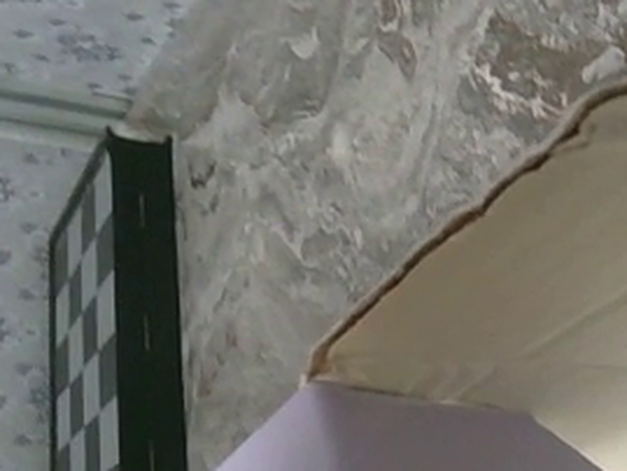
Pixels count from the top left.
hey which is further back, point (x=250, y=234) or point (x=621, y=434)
It's point (x=250, y=234).
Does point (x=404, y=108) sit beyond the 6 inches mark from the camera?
Yep.
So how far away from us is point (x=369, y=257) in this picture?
The camera is 14.5 inches from point (x=369, y=257).
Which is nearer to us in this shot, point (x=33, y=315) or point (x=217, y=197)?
Point (x=217, y=197), it seems.
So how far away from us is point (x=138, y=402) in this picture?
It's about 21.1 inches away.
